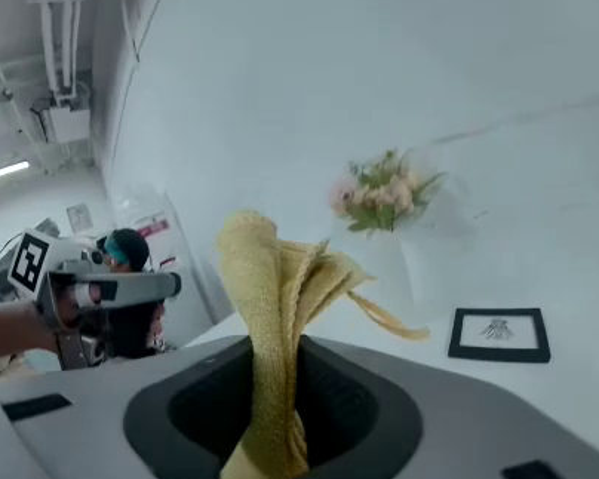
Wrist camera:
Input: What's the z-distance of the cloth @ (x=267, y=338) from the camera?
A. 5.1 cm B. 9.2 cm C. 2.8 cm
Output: B
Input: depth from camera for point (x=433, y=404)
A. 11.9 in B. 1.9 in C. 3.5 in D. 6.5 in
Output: B
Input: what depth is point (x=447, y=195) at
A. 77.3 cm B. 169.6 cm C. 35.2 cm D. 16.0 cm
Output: C
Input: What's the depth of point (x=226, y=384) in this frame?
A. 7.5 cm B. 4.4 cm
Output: A
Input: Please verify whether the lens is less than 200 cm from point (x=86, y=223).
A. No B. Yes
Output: A
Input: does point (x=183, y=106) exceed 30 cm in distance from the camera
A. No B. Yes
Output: B
